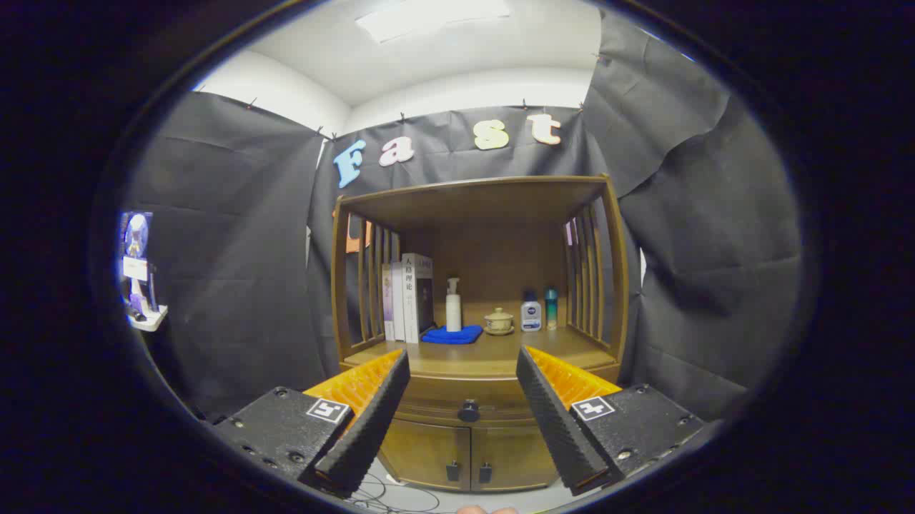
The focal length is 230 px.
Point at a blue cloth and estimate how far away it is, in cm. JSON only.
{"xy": [439, 336], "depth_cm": 57.3}
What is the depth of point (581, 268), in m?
0.533
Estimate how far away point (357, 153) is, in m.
1.288
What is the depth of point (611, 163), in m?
0.934
